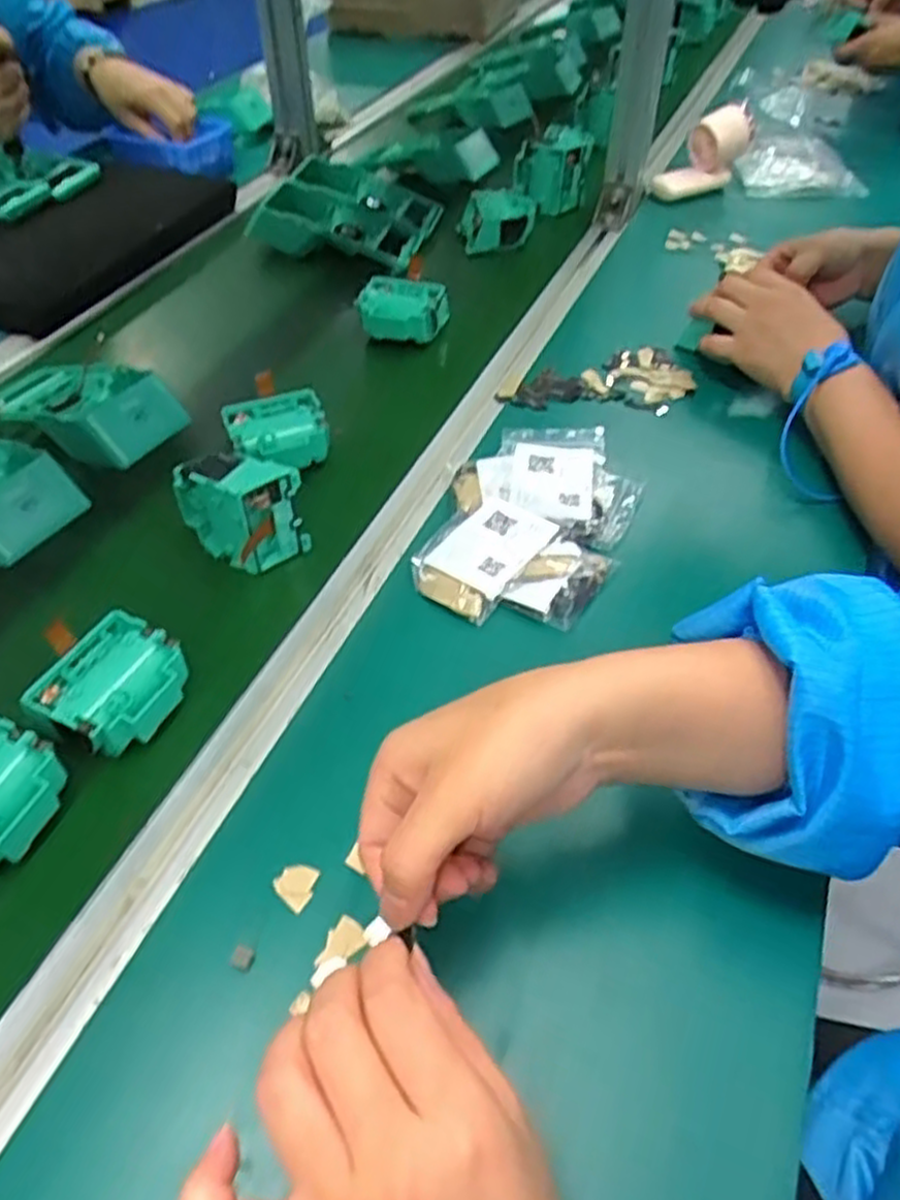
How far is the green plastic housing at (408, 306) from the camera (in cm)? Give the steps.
Edge pixels: (357, 309), (450, 310)
Physical size ≈ 8.8 cm
Apparent size = √((450 − 357)² + (310 − 309)²) = 93 px
Focal length ≈ 790 px
Distance from the camera = focal length × physical size ÷ apparent size = 790 × 8.8 ÷ 93 = 74.8 cm
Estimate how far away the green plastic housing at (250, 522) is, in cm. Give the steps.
Edge pixels: (172, 486), (300, 486)
Physical size ≈ 8.8 cm
Apparent size = 300 − 172 = 128 px
Distance from the camera = focal length × physical size ÷ apparent size = 790 × 8.8 ÷ 128 = 54.3 cm
